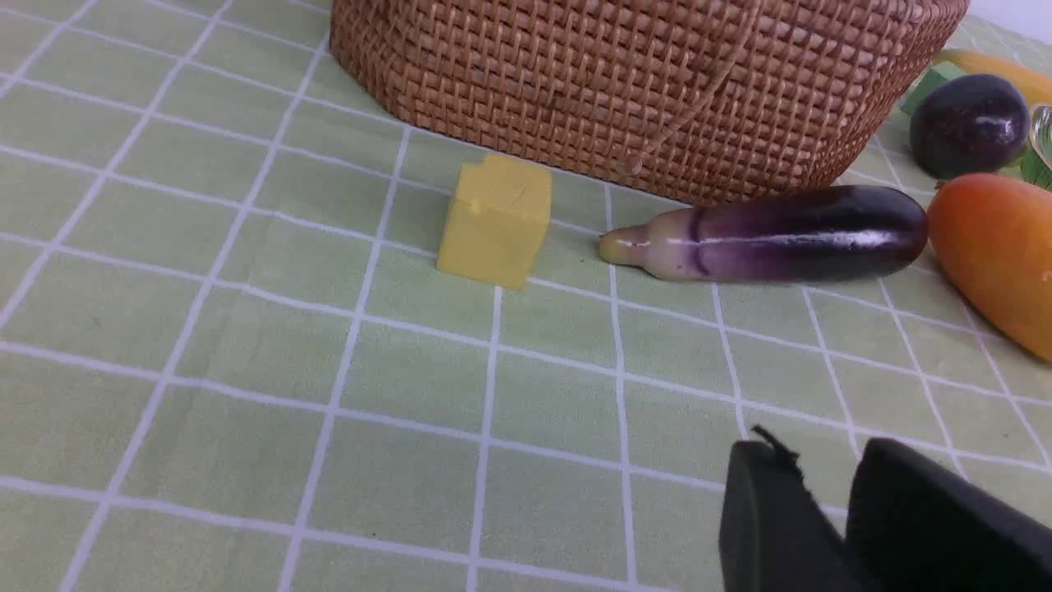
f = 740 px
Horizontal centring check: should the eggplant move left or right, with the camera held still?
left
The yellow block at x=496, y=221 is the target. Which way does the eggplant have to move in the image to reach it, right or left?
left
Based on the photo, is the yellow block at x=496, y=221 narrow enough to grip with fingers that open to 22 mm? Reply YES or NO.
NO
